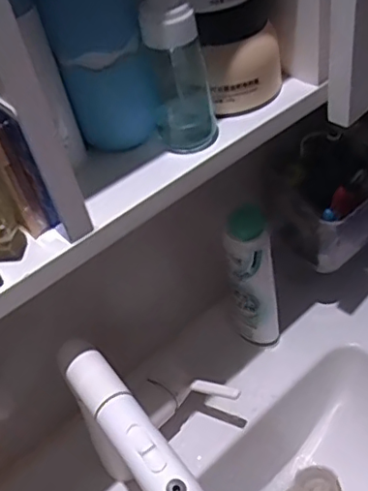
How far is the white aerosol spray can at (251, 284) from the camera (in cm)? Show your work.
Edges: (242, 205), (258, 345)
True span: about 14.3 cm
Span in the image = sqrt((258 - 242)^2 + (345 - 205)^2) = 141 px
Focal length: about 560 px
Distance from the camera = focal length * true span / span in the image = 560 * 14.3 / 141 = 56.8 cm
